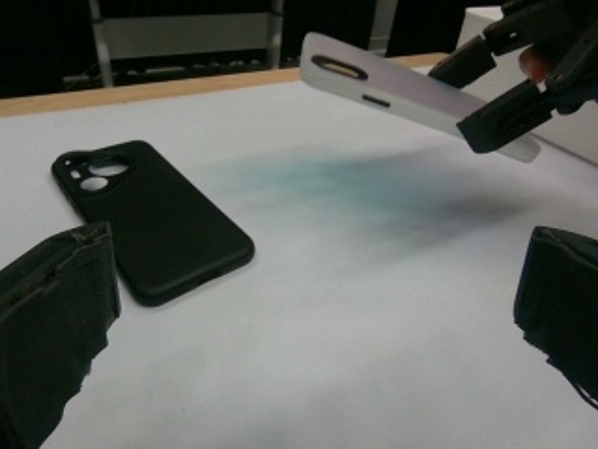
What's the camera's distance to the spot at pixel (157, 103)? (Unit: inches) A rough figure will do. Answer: That's 16in.
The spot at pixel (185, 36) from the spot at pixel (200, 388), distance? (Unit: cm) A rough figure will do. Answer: About 175cm, straight-line.
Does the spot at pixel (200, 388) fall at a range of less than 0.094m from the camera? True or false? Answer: False.
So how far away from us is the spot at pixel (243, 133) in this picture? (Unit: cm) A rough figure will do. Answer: Roughly 38cm from the viewpoint.
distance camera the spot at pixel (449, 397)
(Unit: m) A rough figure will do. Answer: Maybe 0.19m.
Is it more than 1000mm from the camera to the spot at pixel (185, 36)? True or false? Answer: True.
